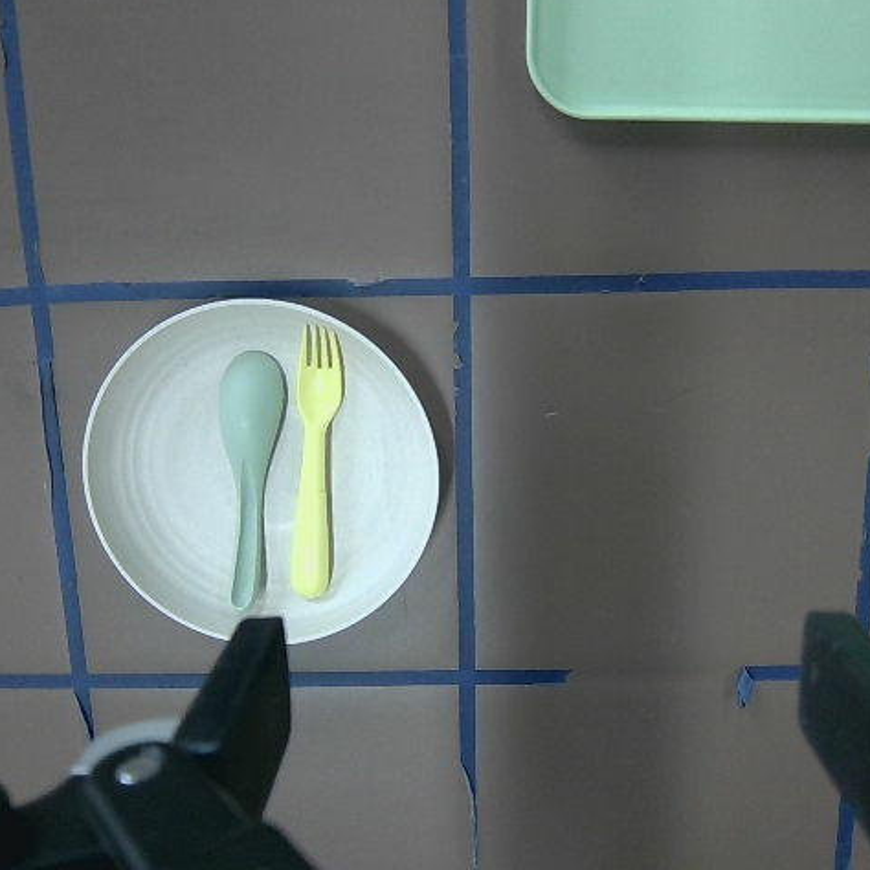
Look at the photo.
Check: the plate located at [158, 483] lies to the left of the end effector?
yep
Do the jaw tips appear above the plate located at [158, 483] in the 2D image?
Nope.
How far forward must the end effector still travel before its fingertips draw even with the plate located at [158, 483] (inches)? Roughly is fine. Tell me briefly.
About 13 in.
